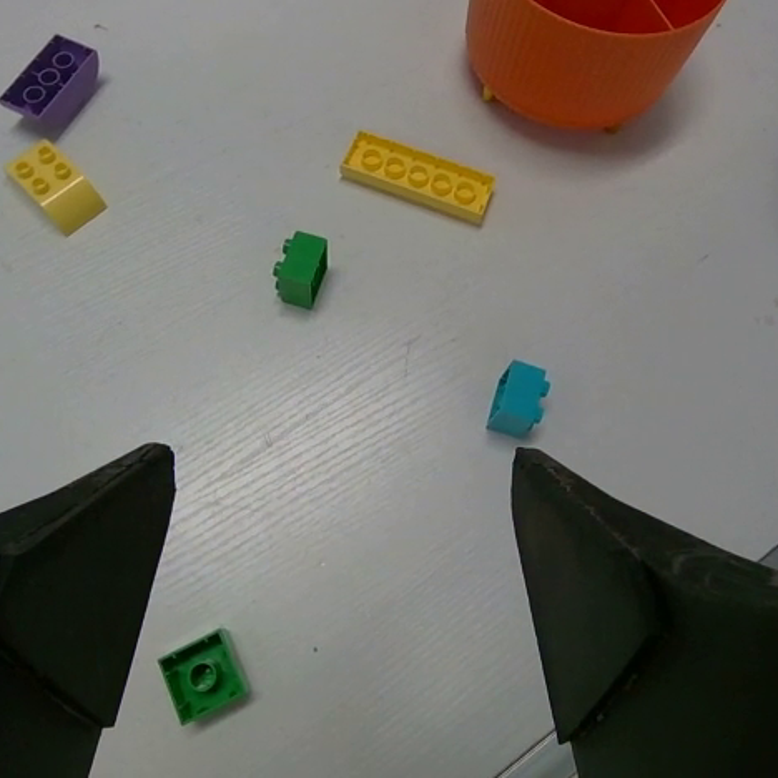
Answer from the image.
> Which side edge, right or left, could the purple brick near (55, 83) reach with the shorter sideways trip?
left
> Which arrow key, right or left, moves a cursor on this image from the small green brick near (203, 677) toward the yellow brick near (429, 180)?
right
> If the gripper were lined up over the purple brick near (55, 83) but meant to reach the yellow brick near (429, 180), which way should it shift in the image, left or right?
right
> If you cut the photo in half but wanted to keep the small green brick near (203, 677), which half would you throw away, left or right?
right
